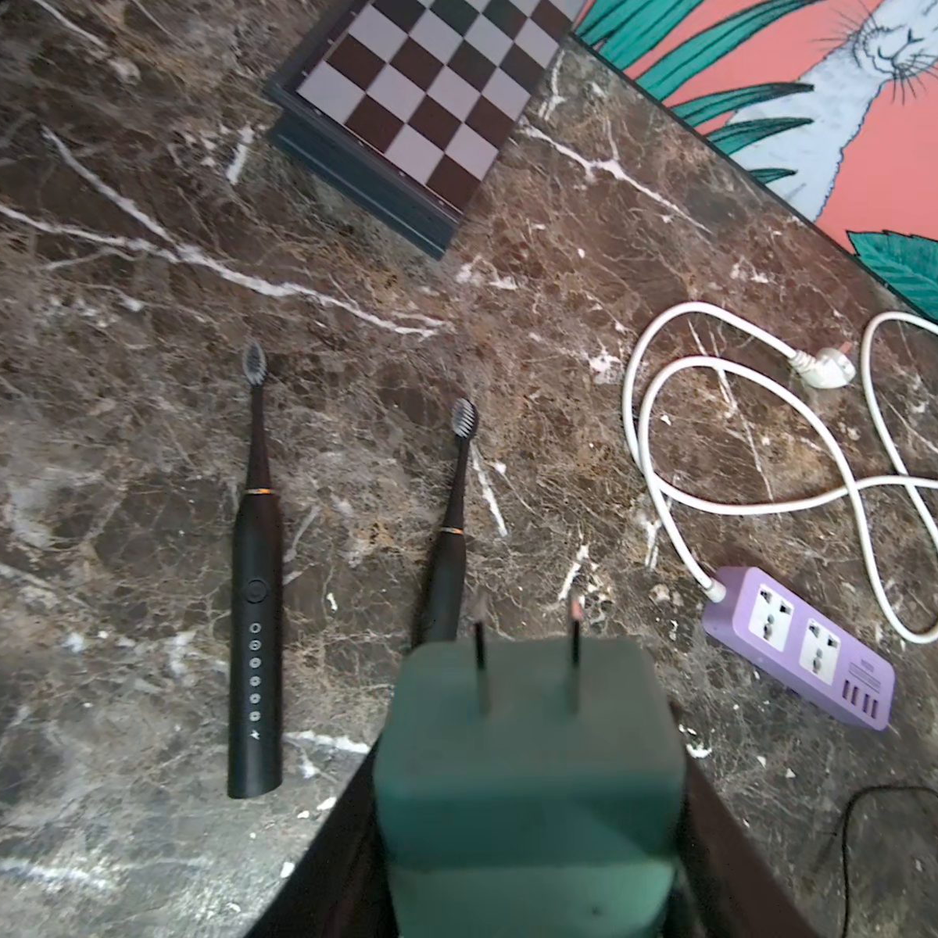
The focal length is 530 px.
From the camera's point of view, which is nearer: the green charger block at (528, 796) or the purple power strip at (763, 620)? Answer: The green charger block
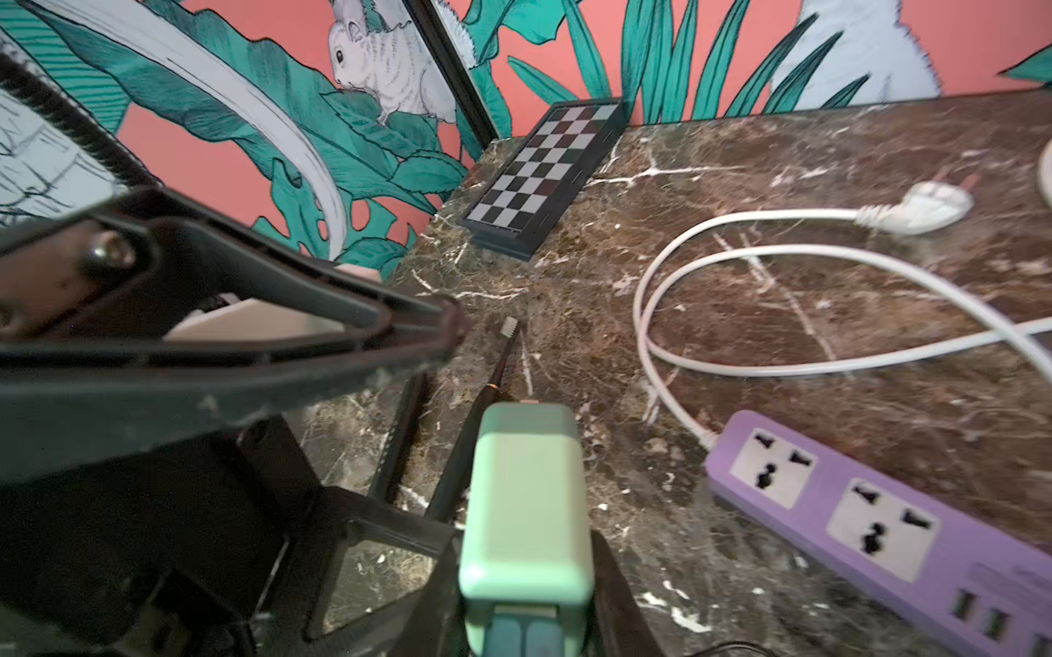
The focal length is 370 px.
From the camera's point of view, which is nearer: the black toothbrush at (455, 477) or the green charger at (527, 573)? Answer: The green charger
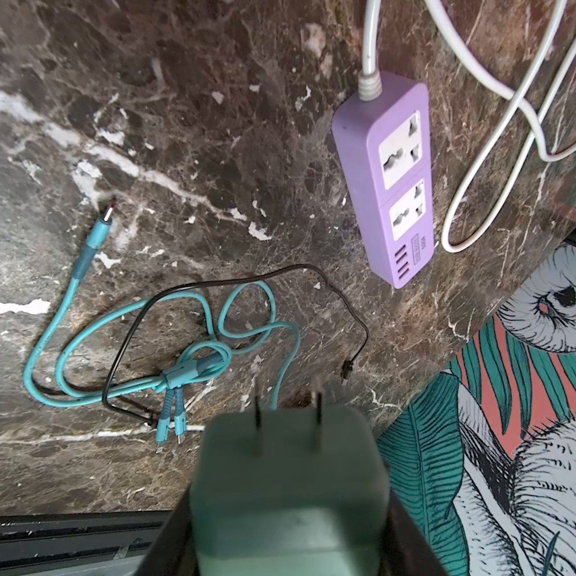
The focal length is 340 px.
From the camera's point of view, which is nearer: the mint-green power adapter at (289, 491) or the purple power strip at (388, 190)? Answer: The mint-green power adapter
